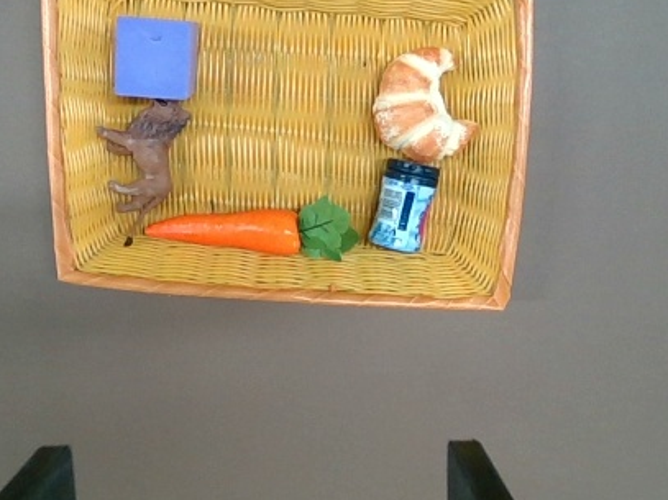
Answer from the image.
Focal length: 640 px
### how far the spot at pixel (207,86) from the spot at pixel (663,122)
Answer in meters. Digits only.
0.416

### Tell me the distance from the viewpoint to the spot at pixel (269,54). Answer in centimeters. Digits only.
55.3

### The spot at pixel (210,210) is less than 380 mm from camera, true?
no

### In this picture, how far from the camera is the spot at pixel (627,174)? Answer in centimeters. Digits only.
59.5

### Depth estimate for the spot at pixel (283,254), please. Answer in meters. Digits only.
0.568

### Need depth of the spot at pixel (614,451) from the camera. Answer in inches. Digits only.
25.8

